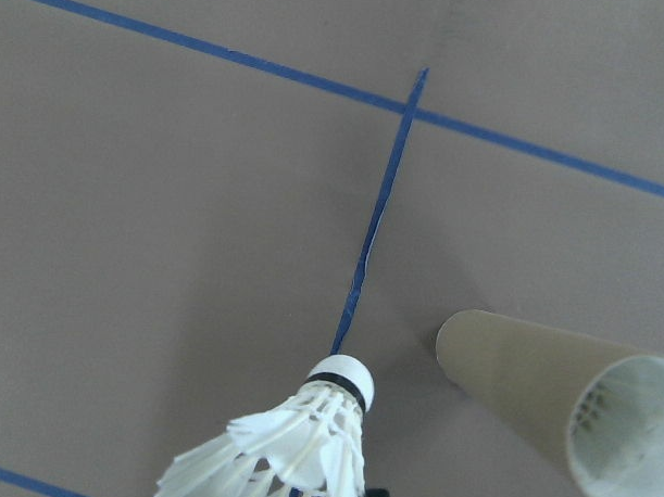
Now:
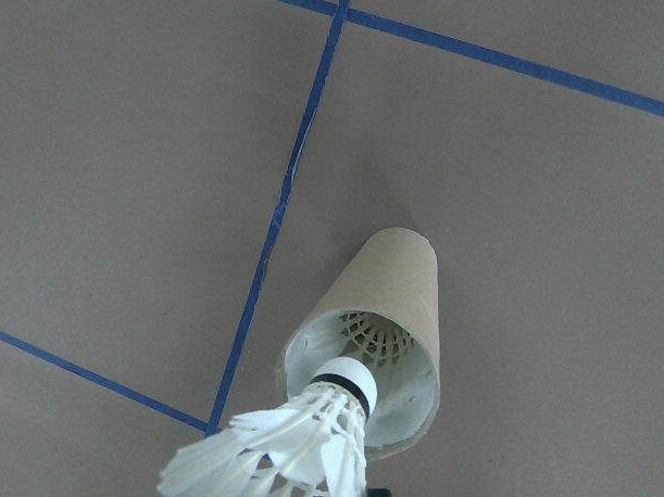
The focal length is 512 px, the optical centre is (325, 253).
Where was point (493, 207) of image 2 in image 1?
[560, 284]
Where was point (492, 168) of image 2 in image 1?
[555, 249]
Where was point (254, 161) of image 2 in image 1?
[325, 249]
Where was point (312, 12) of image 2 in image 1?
[381, 111]
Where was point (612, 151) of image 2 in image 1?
[652, 230]
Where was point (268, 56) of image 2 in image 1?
[339, 150]
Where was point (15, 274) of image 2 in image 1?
[22, 390]
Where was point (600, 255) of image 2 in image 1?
[656, 323]
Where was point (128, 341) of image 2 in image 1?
[170, 460]
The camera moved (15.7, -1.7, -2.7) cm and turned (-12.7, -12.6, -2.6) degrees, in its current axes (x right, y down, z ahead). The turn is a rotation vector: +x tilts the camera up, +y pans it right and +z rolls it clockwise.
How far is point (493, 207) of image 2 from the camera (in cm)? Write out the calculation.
Match in image 1: (560, 284)
Lens distortion: small
Without the rotation = (560, 284) rotated by (12.7, 12.6, 2.6) degrees = (719, 181)
Disparity in x = 719 - 493 = 226 px
Pixels from centre = 719 - 325 = 394 px
Depth = (focal length × move right - pixels from centre × move ahead) / disparity = (512 × 15.7 - 394 × (-2.7)) / 226 = (8038.4 - (-1063.8)) / 226 = 9102.2 / 226 = 40.3 cm
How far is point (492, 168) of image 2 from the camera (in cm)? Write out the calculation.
Match in image 1: (555, 249)
Lens distortion: small
Without the rotation = (555, 249) rotated by (12.7, 12.6, 2.6) degrees = (720, 139)
Disparity in x = 720 - 492 = 228 px
Pixels from centre = 720 - 325 = 395 px
Depth = (focal length × move right - pixels from centre × move ahead) / disparity = (512 × 15.7 - 395 × (-2.7)) / 228 = (8038.4 - (-1066.5)) / 228 = 9104.9 / 228 = 39.9 cm
